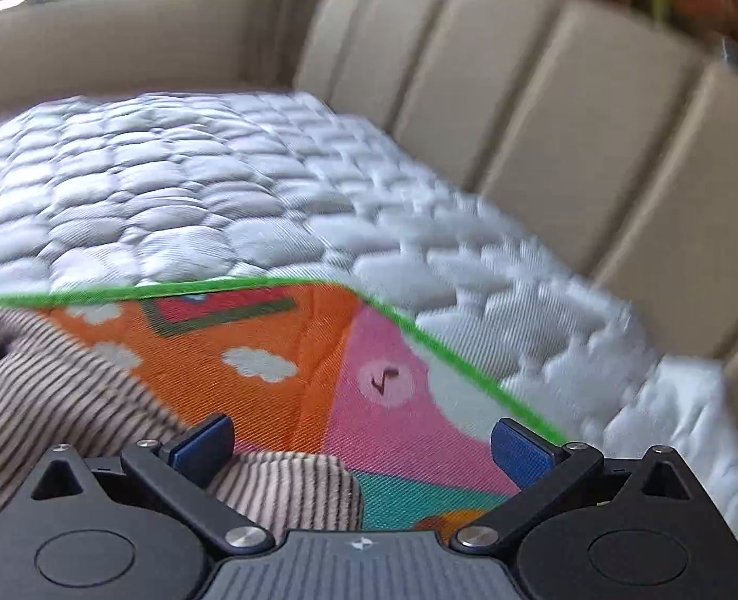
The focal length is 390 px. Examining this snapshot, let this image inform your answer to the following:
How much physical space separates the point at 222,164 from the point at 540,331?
1.124ft

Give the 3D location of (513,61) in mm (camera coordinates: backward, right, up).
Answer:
(-412, 183, 306)

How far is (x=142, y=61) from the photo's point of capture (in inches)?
42.00

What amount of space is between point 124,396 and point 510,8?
0.57 metres

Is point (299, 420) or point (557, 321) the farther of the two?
point (557, 321)

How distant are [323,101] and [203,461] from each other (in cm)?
73.4

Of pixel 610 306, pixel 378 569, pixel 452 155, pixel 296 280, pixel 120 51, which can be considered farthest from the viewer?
pixel 120 51

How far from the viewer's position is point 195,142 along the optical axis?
16.15 inches

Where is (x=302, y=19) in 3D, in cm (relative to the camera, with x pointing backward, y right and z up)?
(-124.6, -24.9, 110.1)

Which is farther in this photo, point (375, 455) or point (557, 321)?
point (557, 321)

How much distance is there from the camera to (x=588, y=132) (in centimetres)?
36.7

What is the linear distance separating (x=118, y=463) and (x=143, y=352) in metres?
0.11

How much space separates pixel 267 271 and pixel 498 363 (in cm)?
17.0

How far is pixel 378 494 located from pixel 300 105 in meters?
0.66

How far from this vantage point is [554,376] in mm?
266

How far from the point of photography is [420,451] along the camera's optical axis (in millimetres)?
177

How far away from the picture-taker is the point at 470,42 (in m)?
0.45

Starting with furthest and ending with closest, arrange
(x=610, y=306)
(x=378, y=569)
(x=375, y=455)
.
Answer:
(x=610, y=306)
(x=375, y=455)
(x=378, y=569)

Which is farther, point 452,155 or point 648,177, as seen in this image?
point 452,155

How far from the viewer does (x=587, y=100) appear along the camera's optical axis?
35.8cm

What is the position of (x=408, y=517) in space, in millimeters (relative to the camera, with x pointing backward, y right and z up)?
(-151, 17, -93)

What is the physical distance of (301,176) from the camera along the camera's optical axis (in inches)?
15.66

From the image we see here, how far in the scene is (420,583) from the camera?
0.04m
